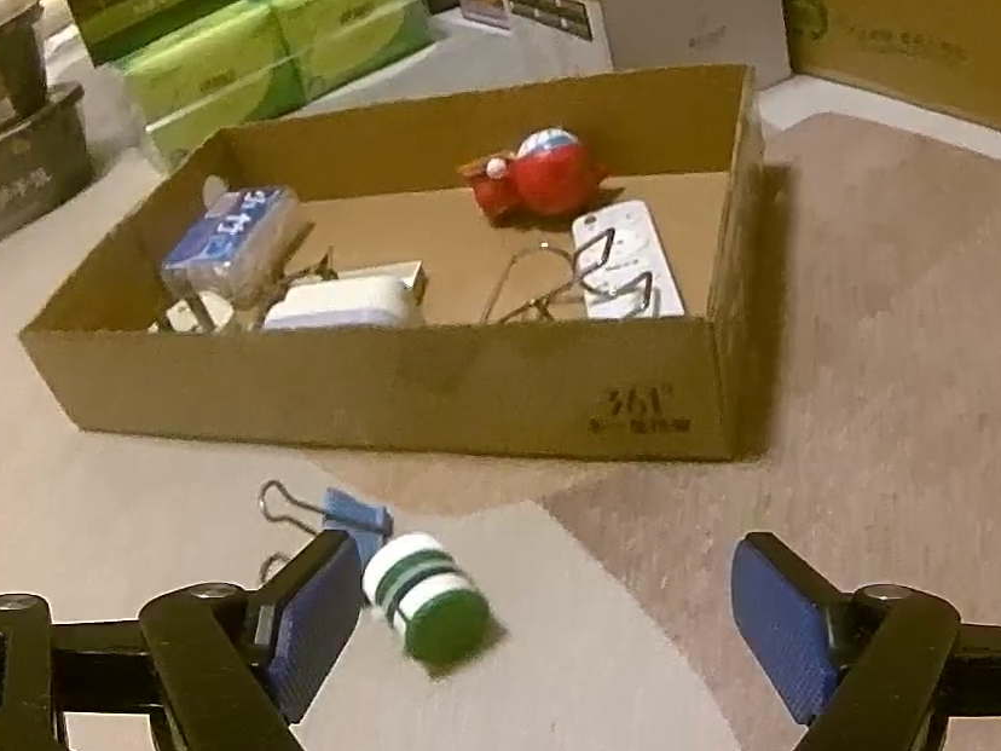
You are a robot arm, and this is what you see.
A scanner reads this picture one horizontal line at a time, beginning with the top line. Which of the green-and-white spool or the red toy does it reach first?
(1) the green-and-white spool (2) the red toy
2
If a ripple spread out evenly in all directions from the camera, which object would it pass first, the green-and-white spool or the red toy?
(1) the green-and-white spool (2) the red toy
1
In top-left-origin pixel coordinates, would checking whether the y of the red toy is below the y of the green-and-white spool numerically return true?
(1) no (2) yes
2
